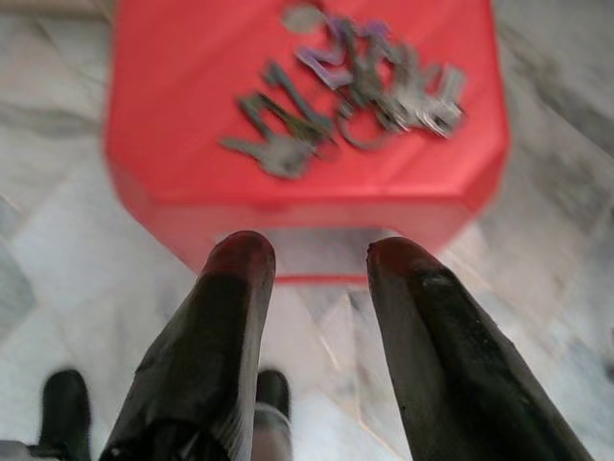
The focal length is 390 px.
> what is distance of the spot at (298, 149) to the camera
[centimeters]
Depth: 23.4 centimetres.
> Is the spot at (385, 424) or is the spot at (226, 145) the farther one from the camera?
the spot at (385, 424)
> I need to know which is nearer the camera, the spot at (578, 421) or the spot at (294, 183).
It's the spot at (294, 183).
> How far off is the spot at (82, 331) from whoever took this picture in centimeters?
I'd estimate 65.2 centimetres.
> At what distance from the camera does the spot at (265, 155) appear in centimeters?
The camera is 23.4 centimetres from the spot at (265, 155).
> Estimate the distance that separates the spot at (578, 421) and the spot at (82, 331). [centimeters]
~82.4 centimetres
